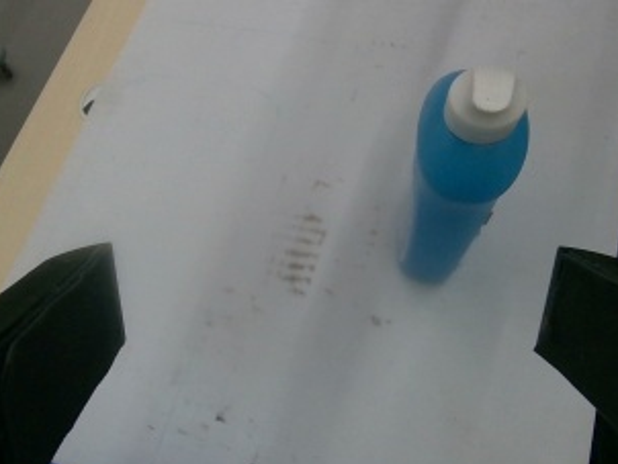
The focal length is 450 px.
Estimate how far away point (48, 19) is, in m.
1.525
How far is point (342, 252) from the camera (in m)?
0.376
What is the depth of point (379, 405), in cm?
33.4
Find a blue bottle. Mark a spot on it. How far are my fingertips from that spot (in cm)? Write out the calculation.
Where the fingertips would meet: at (322, 275), depth ~ 11.4 cm
Blue bottle: at (473, 129), depth ~ 19.3 cm
Ahead = object depth - fingertip depth = 19.3 - 11.4 = 7.9 cm
Right of the fingertips ~ 7.3 cm
Down from the fingertips ~ -5.8 cm
Straight-line distance = sqrt(ahead**2 + right**2 + down**2) = sqrt(7.9**2 + 7.3**2 + (-5.8)**2) = 12.2 cm
